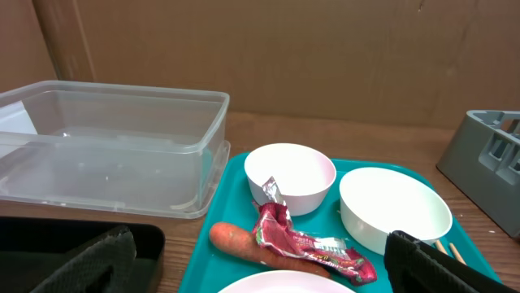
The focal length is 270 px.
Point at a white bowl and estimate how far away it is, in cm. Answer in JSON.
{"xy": [391, 203], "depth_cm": 34.8}
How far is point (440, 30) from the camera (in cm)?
51.4
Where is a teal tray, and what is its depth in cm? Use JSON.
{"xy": [215, 268], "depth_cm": 26.6}
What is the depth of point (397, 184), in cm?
34.4
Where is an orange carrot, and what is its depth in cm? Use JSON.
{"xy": [231, 239], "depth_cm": 26.7}
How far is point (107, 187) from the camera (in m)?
0.31
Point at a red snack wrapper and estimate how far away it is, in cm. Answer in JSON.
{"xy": [326, 251], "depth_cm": 26.3}
